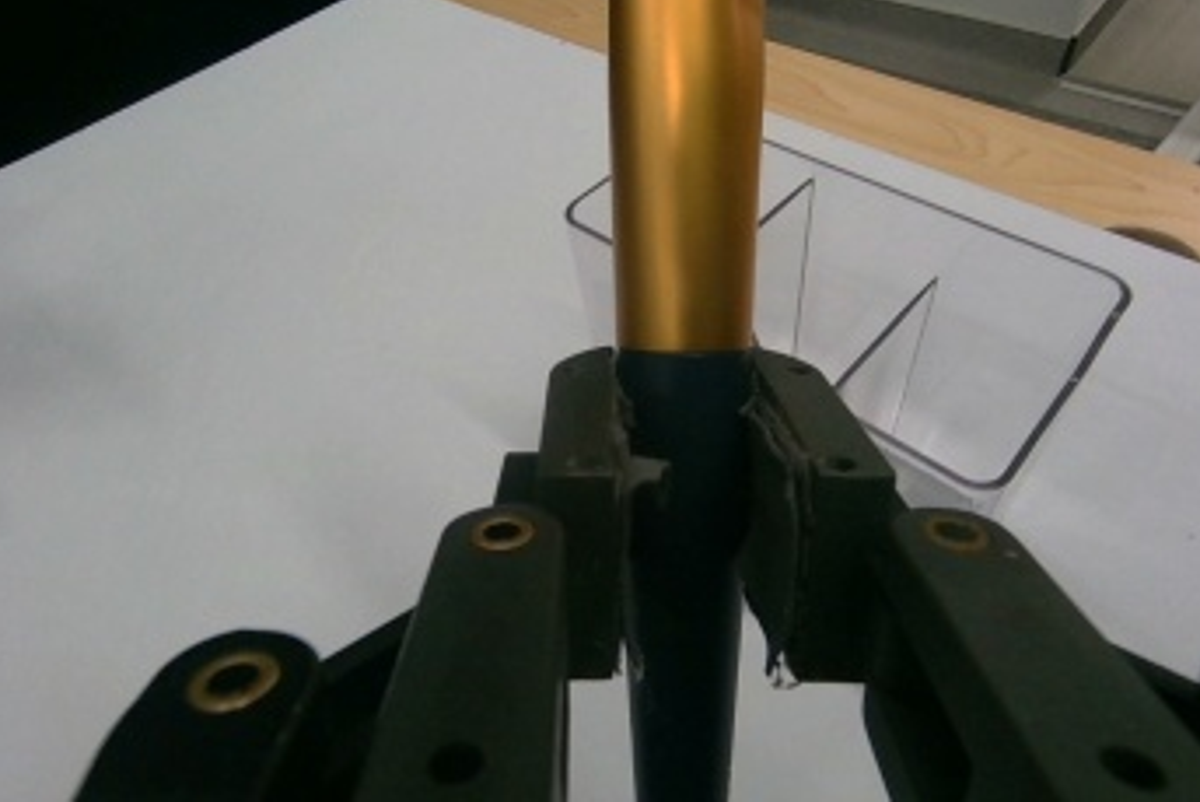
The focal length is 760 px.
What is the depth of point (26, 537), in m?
0.287
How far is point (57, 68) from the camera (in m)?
0.713
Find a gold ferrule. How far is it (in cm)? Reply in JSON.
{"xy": [683, 5], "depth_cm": 7.9}
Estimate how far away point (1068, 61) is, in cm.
150.5
